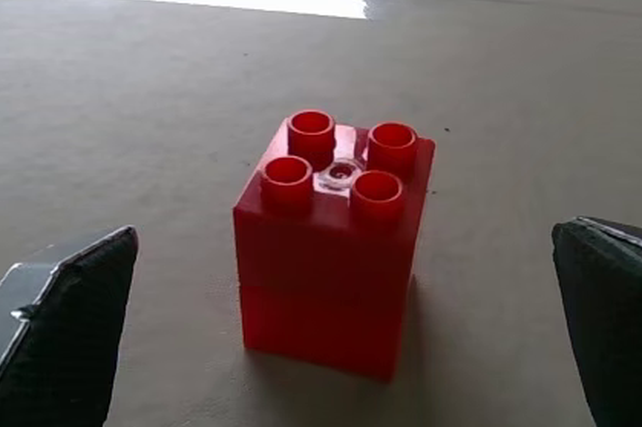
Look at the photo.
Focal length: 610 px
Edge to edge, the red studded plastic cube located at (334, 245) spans 0.034 m.
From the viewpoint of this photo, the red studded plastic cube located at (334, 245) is 0.113 m away.
